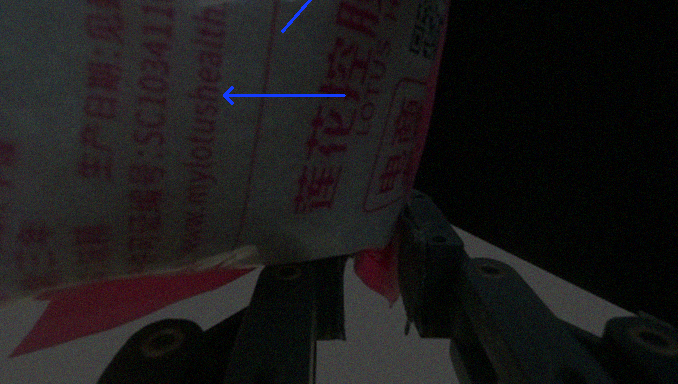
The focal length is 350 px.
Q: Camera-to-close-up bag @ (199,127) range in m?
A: 0.052 metres.
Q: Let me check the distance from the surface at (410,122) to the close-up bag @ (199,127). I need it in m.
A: 0.042 metres.
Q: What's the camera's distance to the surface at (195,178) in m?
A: 0.056 metres.
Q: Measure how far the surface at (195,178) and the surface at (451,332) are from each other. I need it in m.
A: 0.064 metres.
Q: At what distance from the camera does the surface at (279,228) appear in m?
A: 0.069 metres.
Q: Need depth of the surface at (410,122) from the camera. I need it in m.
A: 0.073 metres.
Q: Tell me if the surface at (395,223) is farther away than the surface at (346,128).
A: Yes.
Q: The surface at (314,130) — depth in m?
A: 0.061 metres.
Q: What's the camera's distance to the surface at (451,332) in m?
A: 0.079 metres.
